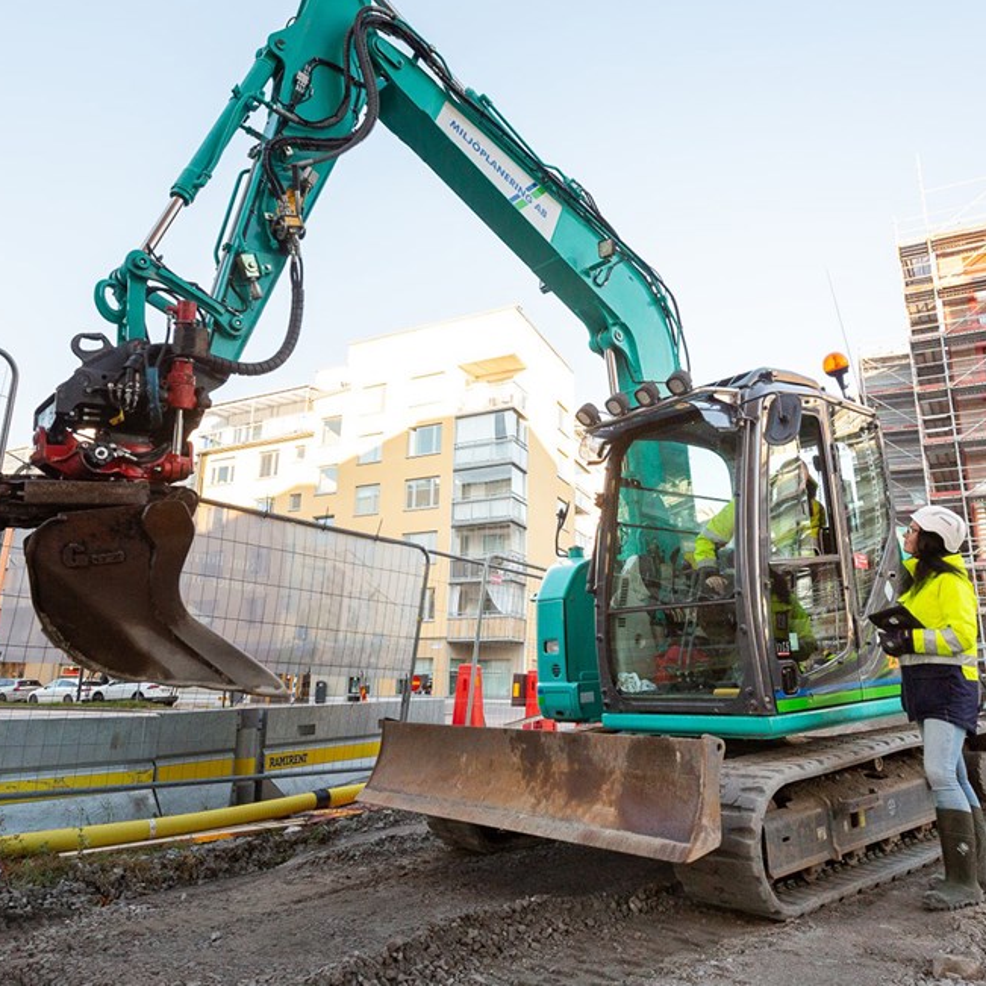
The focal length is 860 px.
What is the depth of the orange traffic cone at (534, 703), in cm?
565.8
